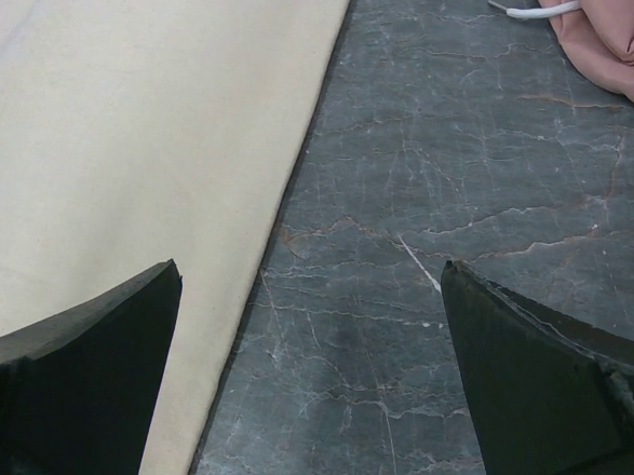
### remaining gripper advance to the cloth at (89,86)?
19.3 cm

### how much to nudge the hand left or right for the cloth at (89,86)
Left 15.5 cm

